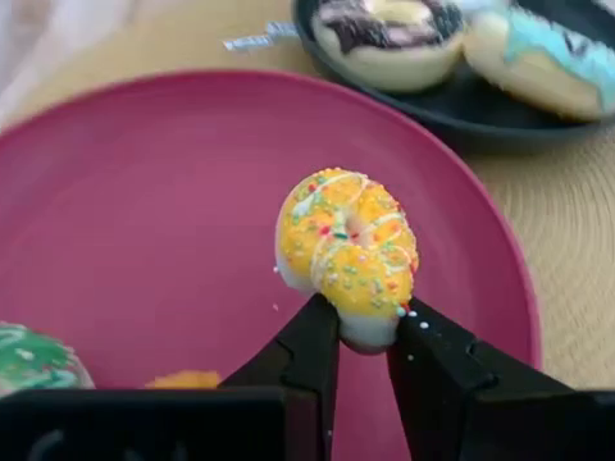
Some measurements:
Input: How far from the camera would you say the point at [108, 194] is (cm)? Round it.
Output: About 16 cm.
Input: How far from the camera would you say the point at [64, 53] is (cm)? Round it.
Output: About 24 cm.
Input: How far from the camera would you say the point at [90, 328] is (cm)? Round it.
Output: About 13 cm.
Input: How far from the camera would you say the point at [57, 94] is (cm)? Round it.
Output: About 21 cm.
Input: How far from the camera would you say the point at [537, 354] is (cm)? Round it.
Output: About 12 cm.
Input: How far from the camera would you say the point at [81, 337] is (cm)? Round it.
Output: About 13 cm.
